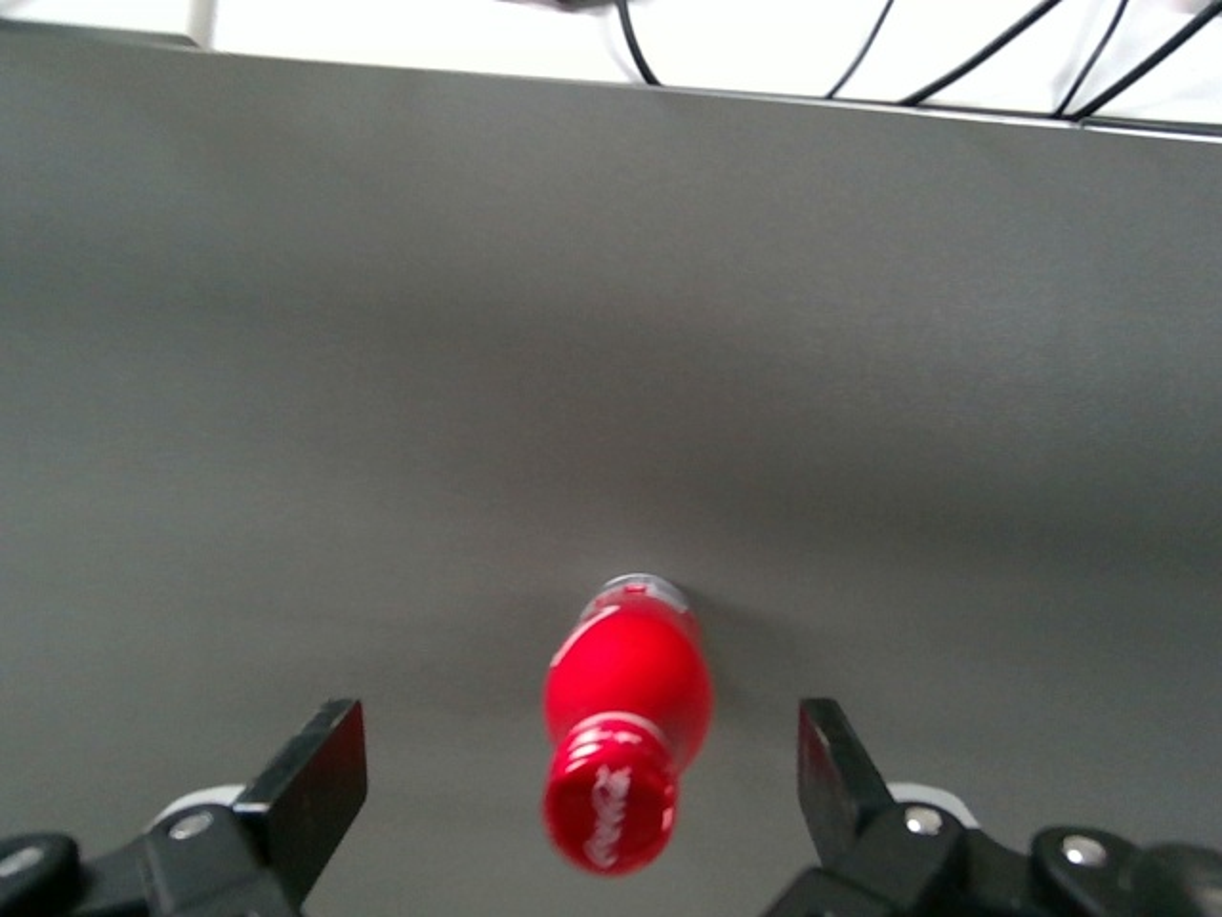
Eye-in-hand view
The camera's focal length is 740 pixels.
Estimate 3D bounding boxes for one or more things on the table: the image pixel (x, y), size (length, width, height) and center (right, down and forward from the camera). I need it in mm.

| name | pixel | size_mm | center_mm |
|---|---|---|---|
| red bottle | [629, 700] | [53, 46, 166] | [6, 72, 253] |

